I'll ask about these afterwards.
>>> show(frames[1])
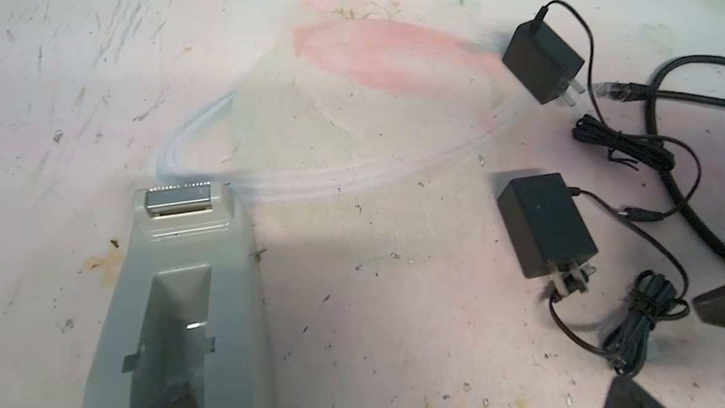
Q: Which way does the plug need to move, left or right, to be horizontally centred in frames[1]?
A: left
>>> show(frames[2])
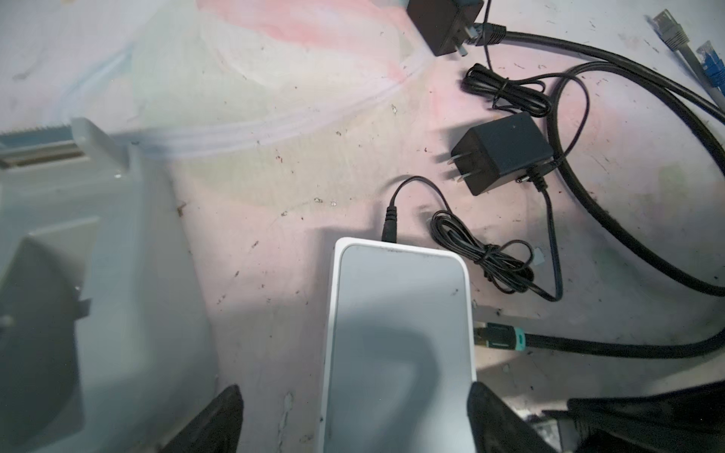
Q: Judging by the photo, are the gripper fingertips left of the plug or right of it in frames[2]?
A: left
